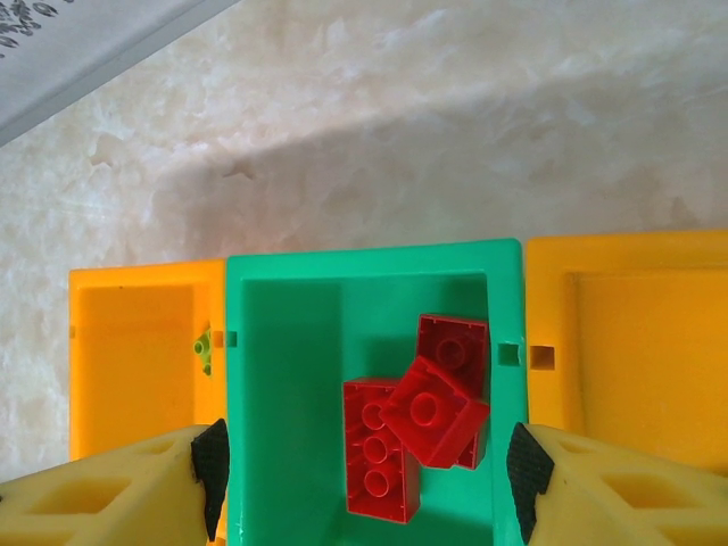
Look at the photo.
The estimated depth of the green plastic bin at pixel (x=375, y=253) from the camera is 15.6 cm.
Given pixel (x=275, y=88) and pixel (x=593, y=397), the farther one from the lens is pixel (x=275, y=88).
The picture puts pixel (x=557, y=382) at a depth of 12.6 cm.
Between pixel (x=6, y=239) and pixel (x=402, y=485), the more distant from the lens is pixel (x=6, y=239).
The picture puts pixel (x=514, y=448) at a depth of 9.0 cm.
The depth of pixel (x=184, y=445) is 7.9 cm.
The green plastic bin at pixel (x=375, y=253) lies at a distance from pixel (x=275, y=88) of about 17.6 cm.
